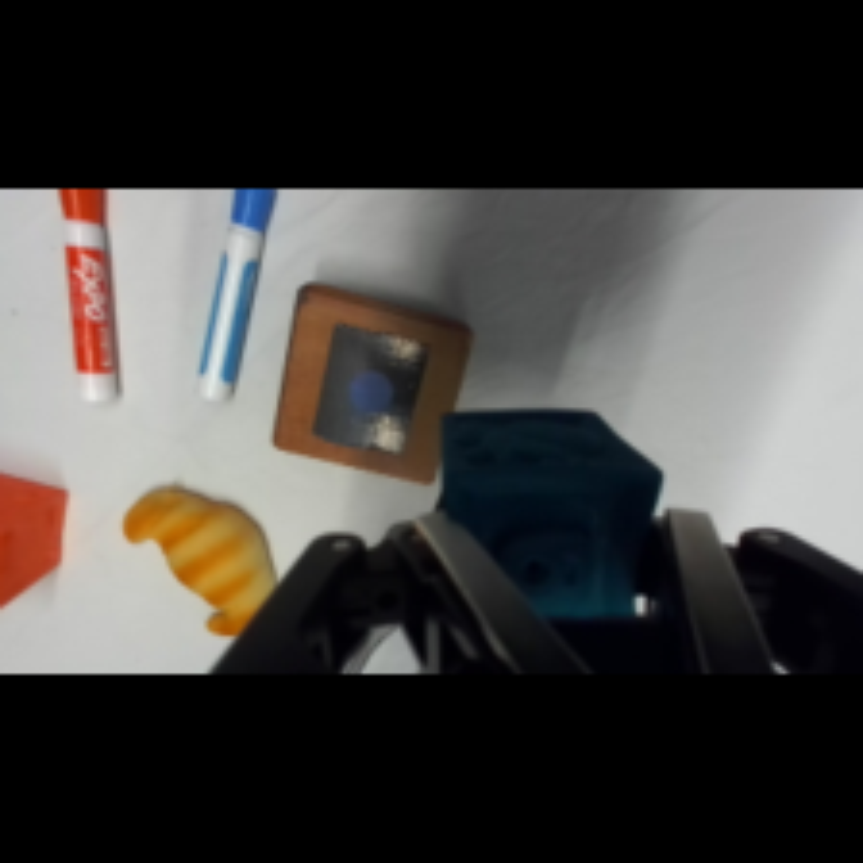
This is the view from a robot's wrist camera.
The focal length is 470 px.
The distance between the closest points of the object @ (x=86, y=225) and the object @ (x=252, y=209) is 5.0 centimetres.
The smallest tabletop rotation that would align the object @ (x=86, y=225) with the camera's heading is 6°.
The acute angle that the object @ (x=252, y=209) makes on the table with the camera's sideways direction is 71°.
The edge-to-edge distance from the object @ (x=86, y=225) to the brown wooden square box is 9.9 centimetres.
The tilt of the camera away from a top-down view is 15°.
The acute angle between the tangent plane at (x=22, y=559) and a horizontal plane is 89°.
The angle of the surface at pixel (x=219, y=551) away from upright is 72°.
